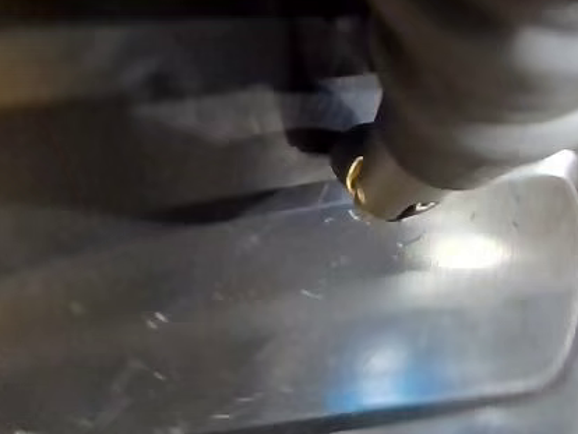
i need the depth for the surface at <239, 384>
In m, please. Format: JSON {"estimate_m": 0.110}
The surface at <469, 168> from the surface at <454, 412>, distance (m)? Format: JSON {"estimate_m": 0.098}
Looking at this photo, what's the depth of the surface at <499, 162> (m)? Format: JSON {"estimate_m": 0.049}
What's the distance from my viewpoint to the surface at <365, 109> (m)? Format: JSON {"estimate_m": 0.102}
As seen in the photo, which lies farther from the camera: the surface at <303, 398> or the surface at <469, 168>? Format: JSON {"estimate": "surface at <303, 398>"}
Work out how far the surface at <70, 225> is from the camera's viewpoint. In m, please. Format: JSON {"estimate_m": 0.100}
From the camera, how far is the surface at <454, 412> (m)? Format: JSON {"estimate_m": 0.122}
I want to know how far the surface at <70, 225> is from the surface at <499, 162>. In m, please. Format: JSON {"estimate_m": 0.090}
